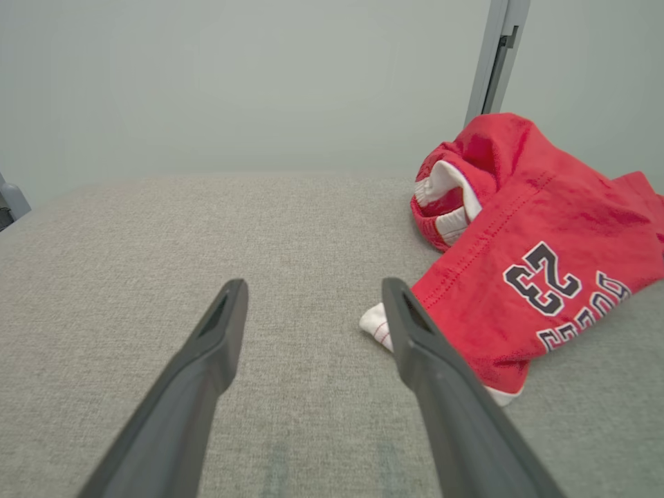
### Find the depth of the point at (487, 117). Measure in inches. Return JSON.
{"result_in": 9.5}

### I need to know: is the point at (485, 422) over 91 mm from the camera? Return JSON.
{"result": false}

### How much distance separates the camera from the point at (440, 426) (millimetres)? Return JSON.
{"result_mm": 68}

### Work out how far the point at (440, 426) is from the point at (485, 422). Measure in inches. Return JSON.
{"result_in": 0.4}

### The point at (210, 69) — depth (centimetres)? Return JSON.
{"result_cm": 56.4}

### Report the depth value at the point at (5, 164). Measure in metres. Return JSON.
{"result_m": 0.651}

